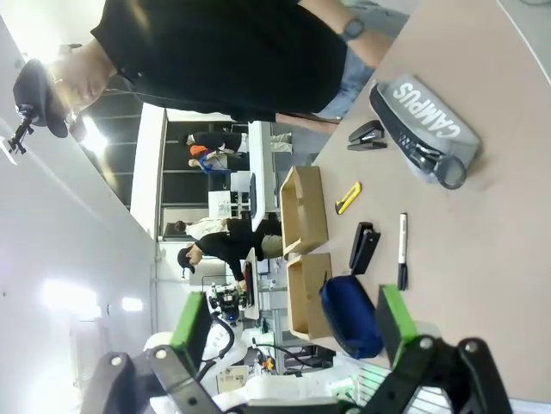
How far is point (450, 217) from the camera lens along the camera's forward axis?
398 mm

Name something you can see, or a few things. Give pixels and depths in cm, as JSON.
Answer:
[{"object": "navy case", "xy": [352, 316], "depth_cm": 62.7}]

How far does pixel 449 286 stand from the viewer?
396mm

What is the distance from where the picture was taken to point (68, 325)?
6.891ft

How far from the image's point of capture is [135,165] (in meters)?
5.210

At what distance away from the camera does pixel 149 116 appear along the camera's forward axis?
5.354m

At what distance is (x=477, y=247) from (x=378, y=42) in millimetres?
478

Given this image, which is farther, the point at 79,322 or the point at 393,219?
the point at 79,322

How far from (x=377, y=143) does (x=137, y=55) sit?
21.39 inches

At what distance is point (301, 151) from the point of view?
3441 mm

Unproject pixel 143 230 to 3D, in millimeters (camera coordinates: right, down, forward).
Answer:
(-2155, 287, 4742)

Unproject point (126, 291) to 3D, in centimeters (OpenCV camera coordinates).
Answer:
(-201.8, 105.5, 379.9)

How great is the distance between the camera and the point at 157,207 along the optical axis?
210.86 inches

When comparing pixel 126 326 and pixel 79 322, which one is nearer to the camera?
pixel 79 322

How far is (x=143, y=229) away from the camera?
4.747 metres

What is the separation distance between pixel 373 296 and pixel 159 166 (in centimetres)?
542.5

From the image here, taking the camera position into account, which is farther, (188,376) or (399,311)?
(399,311)

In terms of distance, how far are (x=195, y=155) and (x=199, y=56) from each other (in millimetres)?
5000
